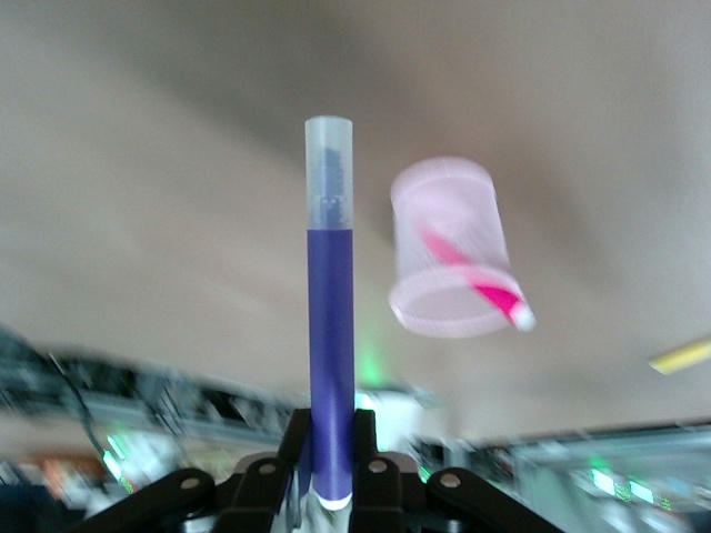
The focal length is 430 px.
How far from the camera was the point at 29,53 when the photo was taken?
9.52 inches

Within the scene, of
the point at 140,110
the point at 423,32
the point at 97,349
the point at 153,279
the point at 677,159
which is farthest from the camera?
the point at 97,349

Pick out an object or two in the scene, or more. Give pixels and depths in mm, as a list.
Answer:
- purple pen (330, 366): 139 mm

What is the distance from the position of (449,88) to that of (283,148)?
0.119 m

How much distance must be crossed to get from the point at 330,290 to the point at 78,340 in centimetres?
65.8

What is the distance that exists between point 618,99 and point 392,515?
280 mm

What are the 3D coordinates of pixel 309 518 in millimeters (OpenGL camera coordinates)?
(-21, -104, -180)

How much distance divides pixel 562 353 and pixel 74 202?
2.214 ft

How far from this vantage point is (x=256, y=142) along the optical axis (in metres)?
0.299

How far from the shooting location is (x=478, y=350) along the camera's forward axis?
66.6 cm

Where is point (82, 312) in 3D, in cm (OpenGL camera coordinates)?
(-35.8, -5.3, -55.3)

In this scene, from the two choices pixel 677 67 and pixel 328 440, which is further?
pixel 677 67

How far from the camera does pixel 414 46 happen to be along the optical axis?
0.775ft

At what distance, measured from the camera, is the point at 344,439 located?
141 millimetres

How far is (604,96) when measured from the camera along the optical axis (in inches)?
10.30

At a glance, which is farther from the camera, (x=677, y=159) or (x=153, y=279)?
(x=153, y=279)

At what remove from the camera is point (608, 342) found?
634 millimetres

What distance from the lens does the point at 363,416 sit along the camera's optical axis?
15.3 centimetres
